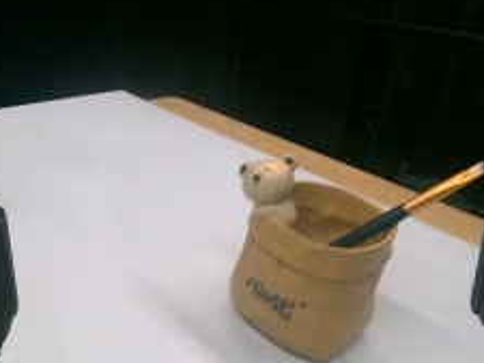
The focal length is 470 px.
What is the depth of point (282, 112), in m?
1.667
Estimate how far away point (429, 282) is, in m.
0.339
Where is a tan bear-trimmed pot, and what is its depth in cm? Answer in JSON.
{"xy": [302, 282], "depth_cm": 24.3}
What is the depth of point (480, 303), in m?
0.084
